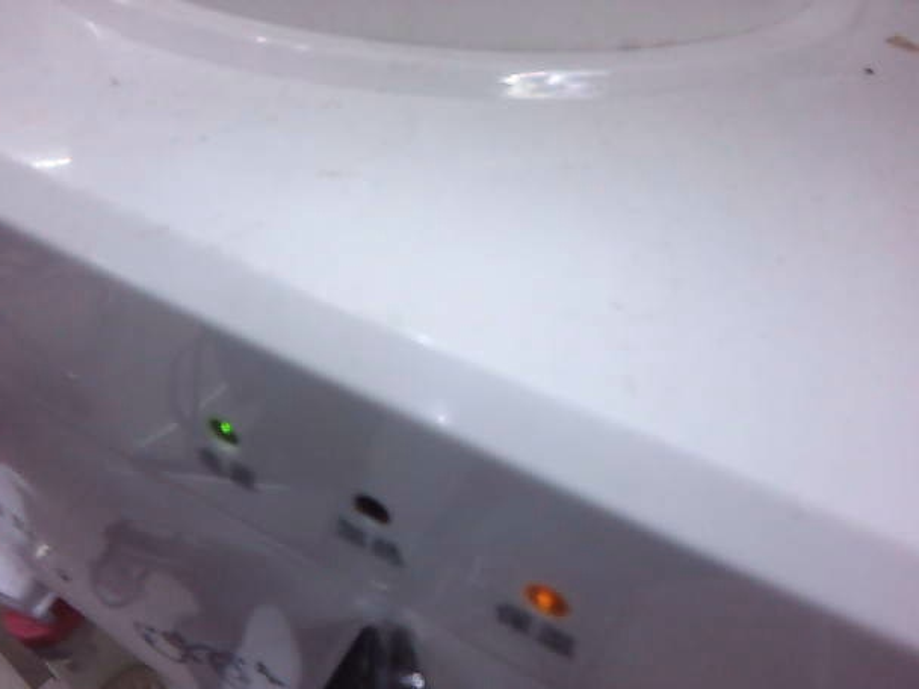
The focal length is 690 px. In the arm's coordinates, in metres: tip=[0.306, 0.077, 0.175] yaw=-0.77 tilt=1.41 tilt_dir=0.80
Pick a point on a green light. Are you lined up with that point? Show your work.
Green light: at (222, 431)
Spot straight below the gripper: (379, 627)
Offset right in the image: about -0.023 m
Offset up in the image: about 0.017 m
Image right, in the arm's axes = (cos(yaw), sin(yaw)) = (cos(-0.77), sin(-0.77)) = (0.718, -0.696)
Image up, in the arm's axes = (-sin(yaw), cos(yaw)) = (0.696, 0.718)
Move = offset right * image right + offset up * image up = -0.023 * (0.718, -0.696) + 0.017 * (0.696, 0.718) = (-0.005, 0.028) m
Target = tip + move = (0.306, 0.077) + (-0.005, 0.028) = (0.301, 0.105) m
Distance to move = sqrt((-0.005)^2 + 0.028^2) = 0.028 m
Lined up (within 0.02 m)? 0.028 >= 0.02, so no
